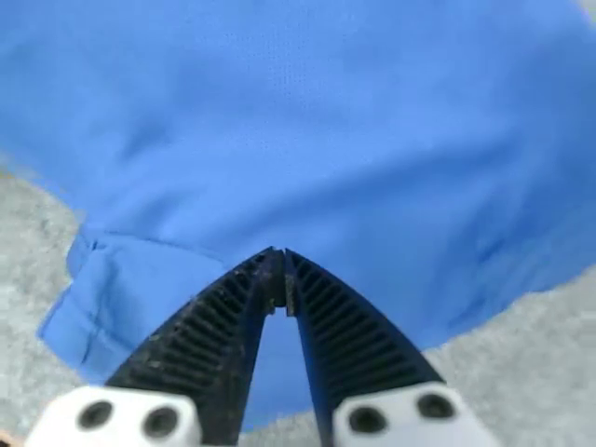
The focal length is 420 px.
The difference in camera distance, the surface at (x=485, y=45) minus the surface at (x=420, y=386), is 0.07 m.
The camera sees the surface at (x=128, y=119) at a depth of 0.15 m.
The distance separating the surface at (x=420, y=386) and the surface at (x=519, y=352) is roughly 0.14 m.
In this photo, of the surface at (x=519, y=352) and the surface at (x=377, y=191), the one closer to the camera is the surface at (x=377, y=191).
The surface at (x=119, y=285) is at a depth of 0.18 m.
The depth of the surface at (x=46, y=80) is 0.15 m.
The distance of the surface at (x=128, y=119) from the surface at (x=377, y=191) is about 0.10 m.
